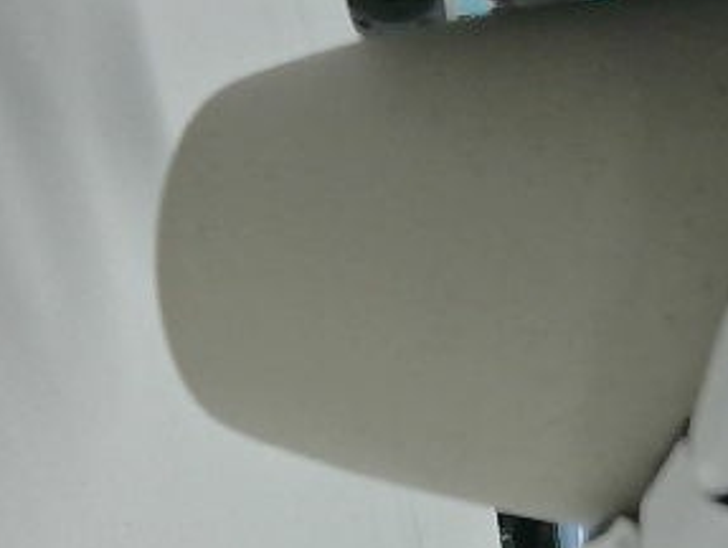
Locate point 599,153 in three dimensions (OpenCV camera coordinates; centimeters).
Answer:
(2.3, -1.2, 11.4)

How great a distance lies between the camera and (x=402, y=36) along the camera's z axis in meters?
0.14

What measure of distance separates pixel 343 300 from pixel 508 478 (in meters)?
0.03

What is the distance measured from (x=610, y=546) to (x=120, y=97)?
233 mm

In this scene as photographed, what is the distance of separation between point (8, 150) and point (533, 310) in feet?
0.62

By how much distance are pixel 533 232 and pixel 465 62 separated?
24 mm

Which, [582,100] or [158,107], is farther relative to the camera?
[158,107]

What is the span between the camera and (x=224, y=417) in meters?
0.15

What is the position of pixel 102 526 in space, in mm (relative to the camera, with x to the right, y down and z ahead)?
(-64, 63, 304)

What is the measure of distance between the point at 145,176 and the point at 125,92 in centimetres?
2.3

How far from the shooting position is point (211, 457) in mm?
353

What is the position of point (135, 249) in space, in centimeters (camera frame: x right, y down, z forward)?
(-6.0, -0.6, 32.2)

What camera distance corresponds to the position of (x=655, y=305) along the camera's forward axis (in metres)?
0.11

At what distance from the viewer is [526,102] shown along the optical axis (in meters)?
0.12

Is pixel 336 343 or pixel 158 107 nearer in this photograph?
pixel 336 343

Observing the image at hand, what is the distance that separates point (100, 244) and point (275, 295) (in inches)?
7.13

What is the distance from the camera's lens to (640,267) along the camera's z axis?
110 millimetres

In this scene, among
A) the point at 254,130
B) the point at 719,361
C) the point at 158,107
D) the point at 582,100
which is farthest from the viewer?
the point at 158,107

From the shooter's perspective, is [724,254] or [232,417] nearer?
[724,254]

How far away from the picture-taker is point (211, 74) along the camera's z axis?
14.30 inches

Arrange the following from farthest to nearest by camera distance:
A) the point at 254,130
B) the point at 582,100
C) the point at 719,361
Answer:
the point at 254,130 > the point at 582,100 > the point at 719,361

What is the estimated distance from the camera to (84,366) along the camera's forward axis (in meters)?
0.30

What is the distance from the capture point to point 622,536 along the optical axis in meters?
0.12
